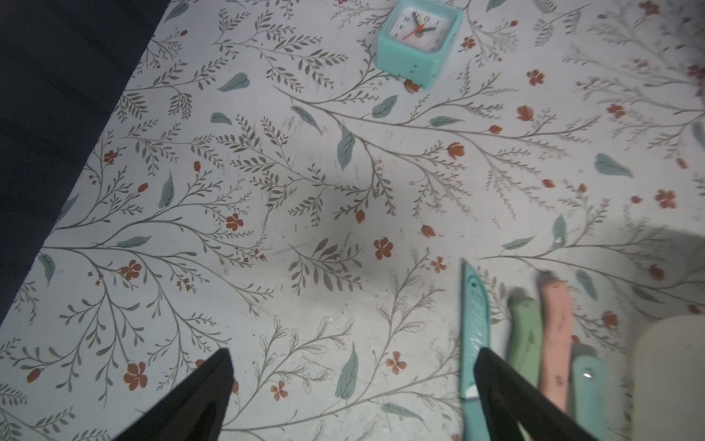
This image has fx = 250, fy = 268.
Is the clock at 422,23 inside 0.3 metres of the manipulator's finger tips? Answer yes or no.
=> Yes
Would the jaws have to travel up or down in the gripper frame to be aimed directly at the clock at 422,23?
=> Up
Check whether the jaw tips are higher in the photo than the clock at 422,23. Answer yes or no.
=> No
